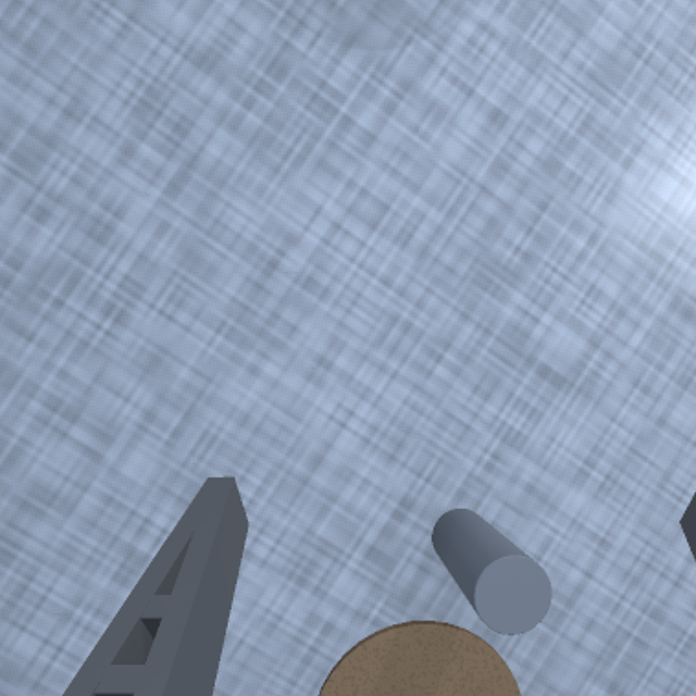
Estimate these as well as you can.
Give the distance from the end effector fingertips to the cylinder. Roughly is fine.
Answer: I estimate 93 millimetres.
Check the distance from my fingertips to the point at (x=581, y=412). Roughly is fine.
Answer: The fingertips are 179 millimetres from the point at (x=581, y=412).
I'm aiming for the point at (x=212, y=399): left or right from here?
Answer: My answer: left.
